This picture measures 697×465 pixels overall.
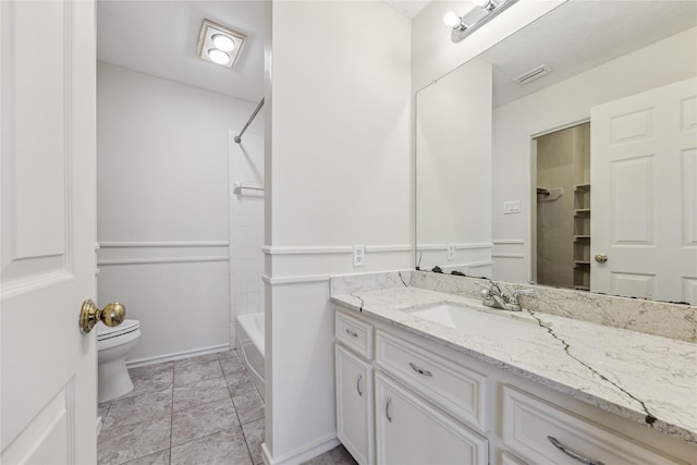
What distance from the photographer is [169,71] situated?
240 centimetres

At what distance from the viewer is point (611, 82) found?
1.01 meters

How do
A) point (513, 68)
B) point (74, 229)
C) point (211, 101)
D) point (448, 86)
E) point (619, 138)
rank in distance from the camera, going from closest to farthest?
point (74, 229)
point (619, 138)
point (513, 68)
point (448, 86)
point (211, 101)

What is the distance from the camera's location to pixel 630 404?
53 cm

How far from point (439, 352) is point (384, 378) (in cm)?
34

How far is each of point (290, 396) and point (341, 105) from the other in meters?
1.56

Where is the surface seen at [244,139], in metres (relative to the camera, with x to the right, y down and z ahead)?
(-1.08, -0.96, 2.85)

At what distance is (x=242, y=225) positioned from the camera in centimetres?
284

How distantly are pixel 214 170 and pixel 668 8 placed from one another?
299cm

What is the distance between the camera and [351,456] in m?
1.44

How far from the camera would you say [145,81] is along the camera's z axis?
2.45m

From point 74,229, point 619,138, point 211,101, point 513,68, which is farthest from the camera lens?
point 211,101

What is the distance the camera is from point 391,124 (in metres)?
1.72

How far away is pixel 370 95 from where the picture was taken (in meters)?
1.64

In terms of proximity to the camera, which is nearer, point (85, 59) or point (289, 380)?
point (85, 59)

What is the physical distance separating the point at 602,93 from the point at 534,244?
2.06ft

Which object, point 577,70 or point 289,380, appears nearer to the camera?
point 577,70

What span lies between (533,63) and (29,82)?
5.41ft

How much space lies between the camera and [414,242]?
1792mm

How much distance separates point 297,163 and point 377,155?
52 centimetres

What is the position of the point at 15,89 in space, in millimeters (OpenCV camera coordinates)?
(-434, -186, 358)

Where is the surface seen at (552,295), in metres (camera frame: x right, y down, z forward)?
(0.84, 0.26, 1.13)
